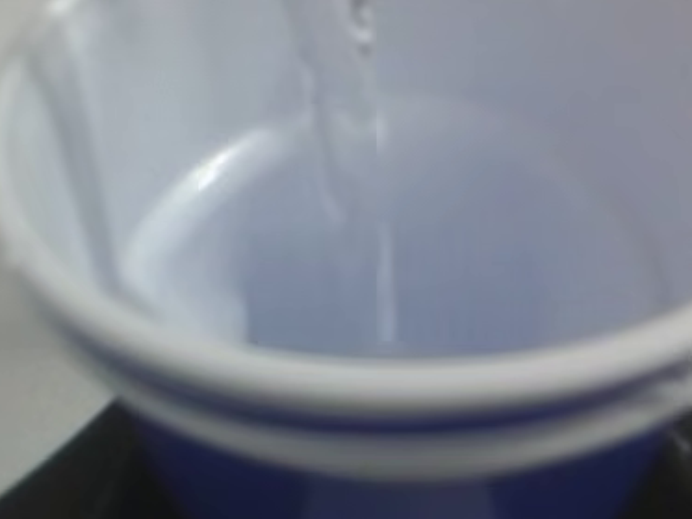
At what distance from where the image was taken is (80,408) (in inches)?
10.83

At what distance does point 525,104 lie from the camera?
114 millimetres

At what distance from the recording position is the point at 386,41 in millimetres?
113

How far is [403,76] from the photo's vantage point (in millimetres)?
116

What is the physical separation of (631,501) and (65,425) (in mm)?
208

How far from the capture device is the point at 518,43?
111 mm

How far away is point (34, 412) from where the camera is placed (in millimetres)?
273

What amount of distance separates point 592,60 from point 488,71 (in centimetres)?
1.3

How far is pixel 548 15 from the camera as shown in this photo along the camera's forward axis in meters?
0.108

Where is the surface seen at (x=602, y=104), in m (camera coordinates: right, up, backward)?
(0.031, 0.019, -0.109)

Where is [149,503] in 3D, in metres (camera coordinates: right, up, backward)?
(-0.018, -0.023, -0.090)

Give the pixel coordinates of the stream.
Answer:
(340, 101)

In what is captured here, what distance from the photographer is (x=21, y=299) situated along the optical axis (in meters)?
0.308

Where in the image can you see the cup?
(416,490)
